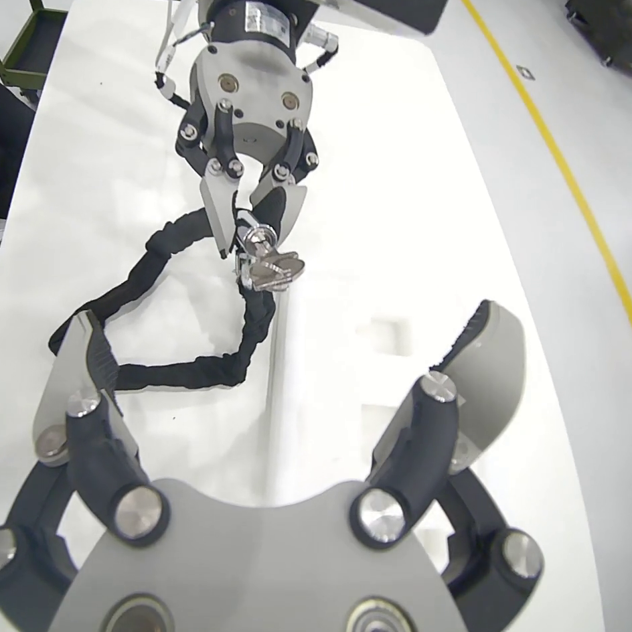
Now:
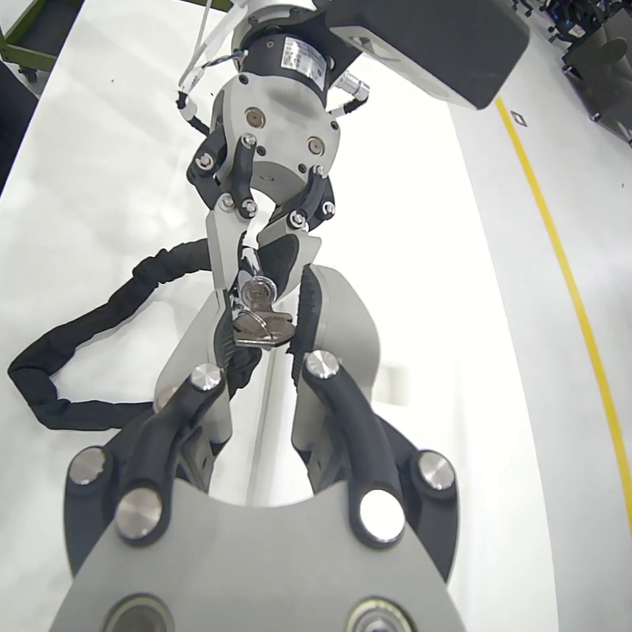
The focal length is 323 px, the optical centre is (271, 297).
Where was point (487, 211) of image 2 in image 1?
[500, 172]
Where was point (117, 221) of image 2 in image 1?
[117, 214]
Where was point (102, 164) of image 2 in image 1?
[97, 163]
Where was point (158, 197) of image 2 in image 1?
[152, 187]
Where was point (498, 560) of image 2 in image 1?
[520, 505]
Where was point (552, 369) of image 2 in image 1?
[584, 327]
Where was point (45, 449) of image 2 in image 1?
hidden
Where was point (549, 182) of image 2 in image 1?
[565, 134]
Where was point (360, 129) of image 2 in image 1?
[344, 98]
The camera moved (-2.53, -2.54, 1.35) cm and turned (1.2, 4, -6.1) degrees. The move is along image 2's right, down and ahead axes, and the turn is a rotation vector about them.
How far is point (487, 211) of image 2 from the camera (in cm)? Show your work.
Match in image 1: (500, 172)
Lens distortion: too large to triangulate
Depth by eye ≈ 157.3 cm
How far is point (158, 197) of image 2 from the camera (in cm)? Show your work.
Match in image 1: (152, 187)
Lens distortion: small
Corrected for the turn = (152, 187) rotated by (-1.2, -4, 6.1) degrees = (139, 178)
Parallax in x = 139 - 158 = -19 px
Pixels from centre = 139 - 271 = -132 px
Depth = (focal length · move right - pixels from centre · move ahead) / parallax = (323 · (-2.53) - (-132) · 1.35) / (-19) = (-817.19 - (-178.2)) / (-19) = -638.99 / (-19) = 33.6 cm
